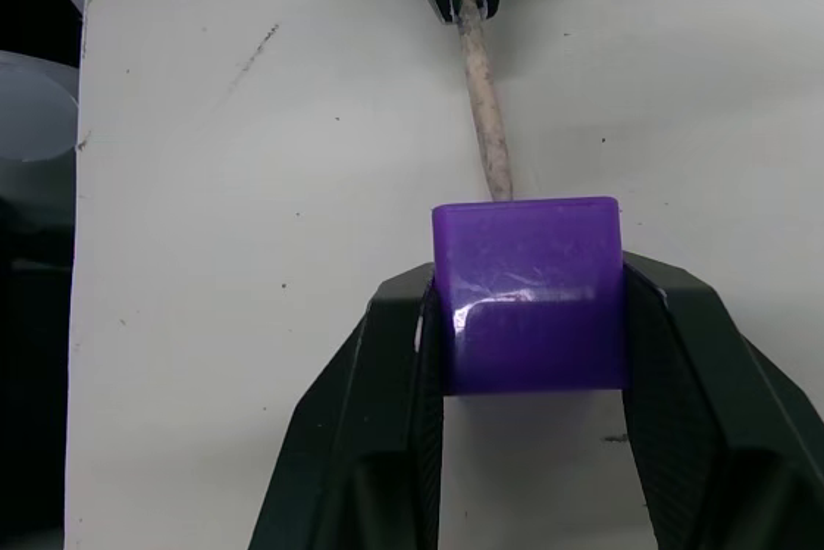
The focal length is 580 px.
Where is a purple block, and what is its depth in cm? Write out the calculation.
Position in the image: (526, 271)
Edges: (526, 201), (533, 389)
Size in pixels = √((533 − 526)² + (389 − 201)²) = 188 px
Actual size ≈ 2.7 cm
Distance from the camera = focal length × actual size ÷ size in pixels = 580 × 2.7 ÷ 188 = 8.3 cm
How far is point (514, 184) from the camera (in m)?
0.117
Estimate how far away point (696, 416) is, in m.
0.062
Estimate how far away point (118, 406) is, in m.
0.108
